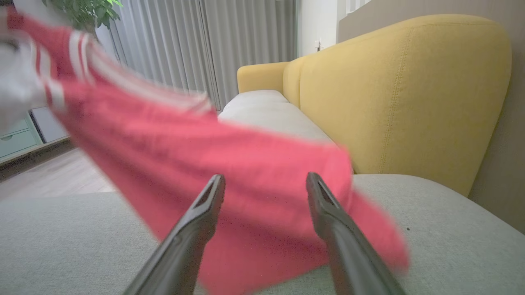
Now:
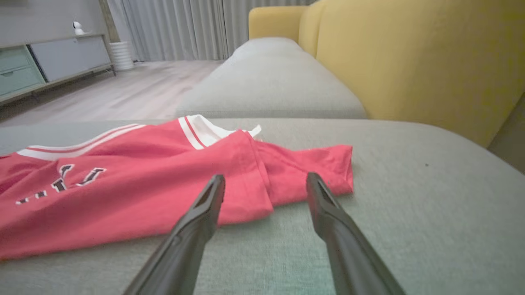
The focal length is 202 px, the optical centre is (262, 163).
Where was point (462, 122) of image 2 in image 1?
[442, 166]
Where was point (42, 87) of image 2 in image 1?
[40, 148]
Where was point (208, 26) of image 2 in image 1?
[201, 82]
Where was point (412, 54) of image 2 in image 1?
[382, 111]
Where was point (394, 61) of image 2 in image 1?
[368, 117]
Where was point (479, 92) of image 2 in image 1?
[451, 138]
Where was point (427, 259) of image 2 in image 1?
out of view
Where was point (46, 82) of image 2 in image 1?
[44, 143]
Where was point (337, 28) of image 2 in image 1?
[315, 83]
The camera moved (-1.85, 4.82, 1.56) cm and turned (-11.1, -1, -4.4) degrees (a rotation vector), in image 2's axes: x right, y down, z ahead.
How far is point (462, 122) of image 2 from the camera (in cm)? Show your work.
In image 1: (442, 166)
Lens distortion: too large to triangulate
Depth by eye: about 47.6 cm
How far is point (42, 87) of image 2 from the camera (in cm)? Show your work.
In image 1: (40, 148)
Lens distortion: too large to triangulate
Depth by eye: about 168.6 cm
